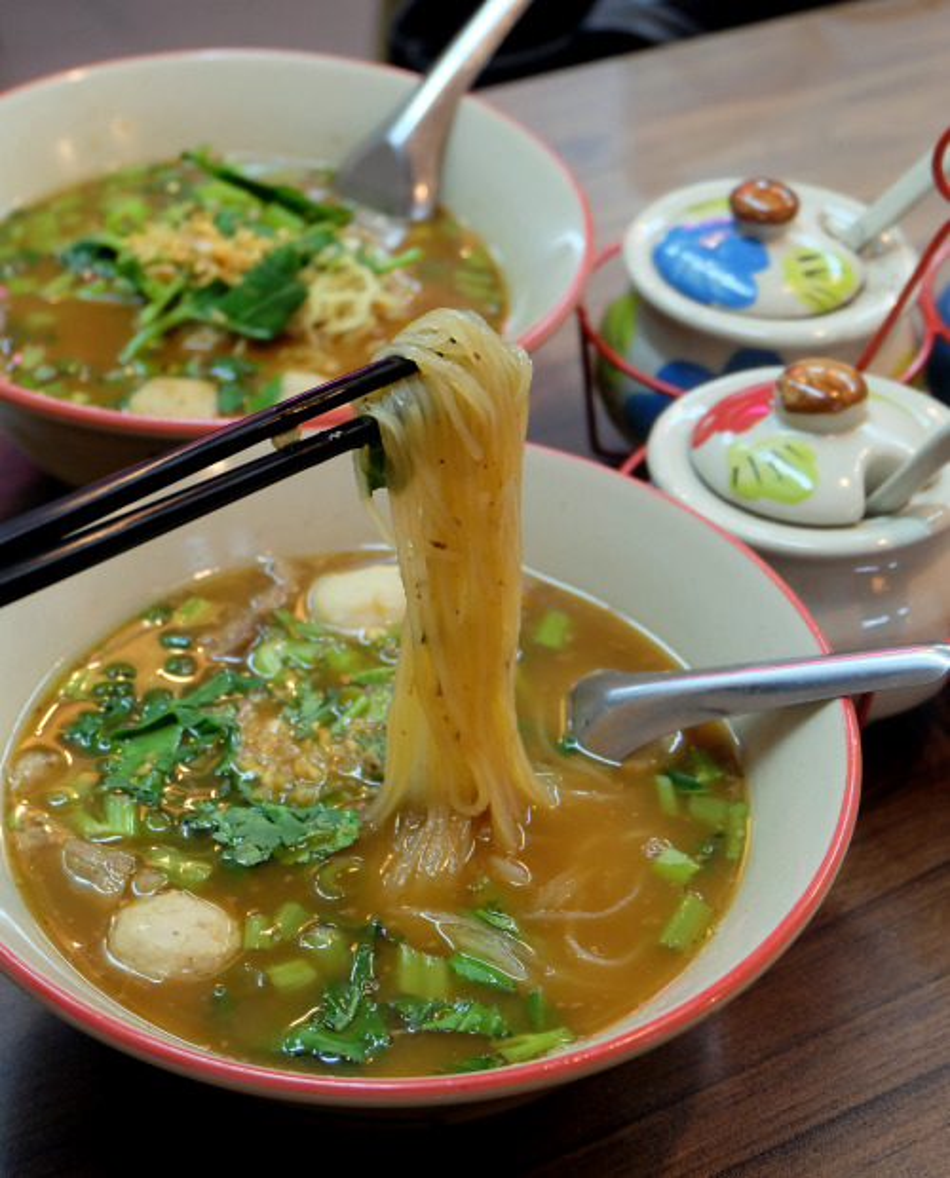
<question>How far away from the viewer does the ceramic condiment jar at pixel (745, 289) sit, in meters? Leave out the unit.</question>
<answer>0.574</answer>
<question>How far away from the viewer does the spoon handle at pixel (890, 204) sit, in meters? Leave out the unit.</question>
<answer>0.581</answer>
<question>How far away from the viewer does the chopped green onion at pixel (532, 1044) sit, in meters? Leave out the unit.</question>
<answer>0.438</answer>
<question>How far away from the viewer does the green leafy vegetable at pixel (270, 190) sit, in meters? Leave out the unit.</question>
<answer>0.715</answer>
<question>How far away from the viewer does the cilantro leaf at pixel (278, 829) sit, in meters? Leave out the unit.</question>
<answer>0.480</answer>
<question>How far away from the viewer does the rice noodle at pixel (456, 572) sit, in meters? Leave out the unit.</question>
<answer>0.465</answer>
